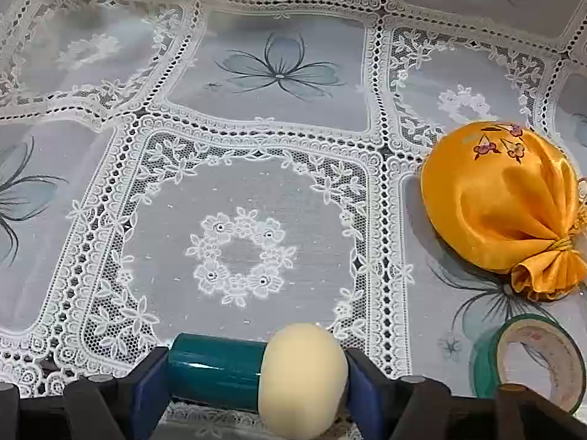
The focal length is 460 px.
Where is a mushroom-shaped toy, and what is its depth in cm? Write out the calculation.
Location: (256, 377)
Opposite edges: (170, 381), (347, 381)
Apparent size = 347 − 170 = 177 px
Actual size ≈ 5.3 cm
Distance from the camera = focal length × actual size ÷ apparent size = 460 × 5.3 ÷ 177 = 13.8 cm
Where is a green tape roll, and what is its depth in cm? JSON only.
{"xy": [534, 363], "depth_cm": 16.7}
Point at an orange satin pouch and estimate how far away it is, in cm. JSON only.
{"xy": [498, 207], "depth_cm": 17.1}
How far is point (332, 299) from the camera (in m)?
0.178
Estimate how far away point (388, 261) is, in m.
0.191
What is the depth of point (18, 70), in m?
0.241
